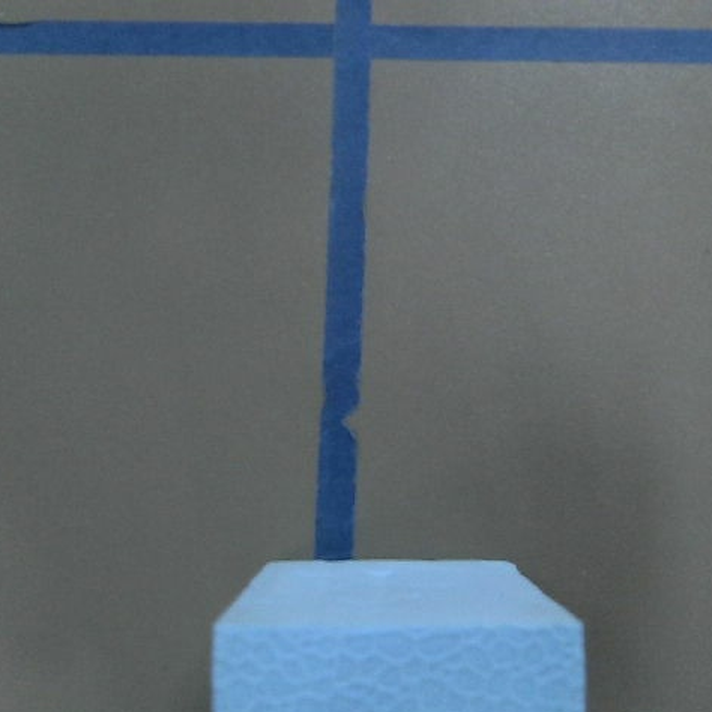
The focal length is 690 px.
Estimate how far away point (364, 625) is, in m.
0.11
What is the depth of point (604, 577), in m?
0.17
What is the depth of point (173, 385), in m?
0.18
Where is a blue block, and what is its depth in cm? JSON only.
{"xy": [325, 639], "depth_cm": 11.0}
